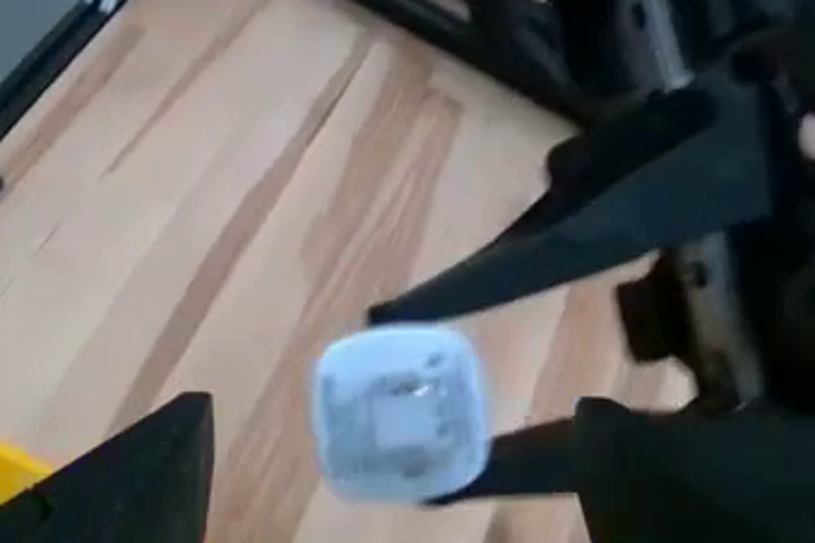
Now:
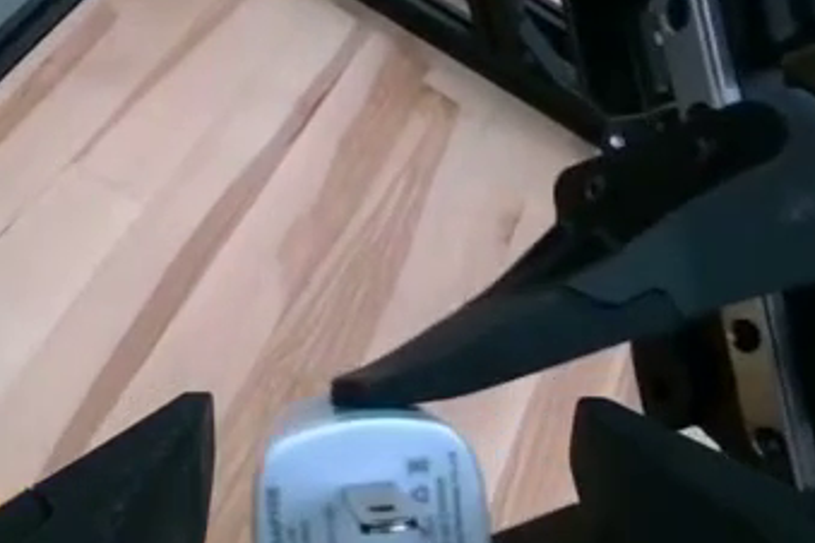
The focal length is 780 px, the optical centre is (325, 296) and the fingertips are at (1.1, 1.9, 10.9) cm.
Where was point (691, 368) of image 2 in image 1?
[660, 305]
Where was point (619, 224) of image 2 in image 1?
[590, 186]
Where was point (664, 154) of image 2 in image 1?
[624, 129]
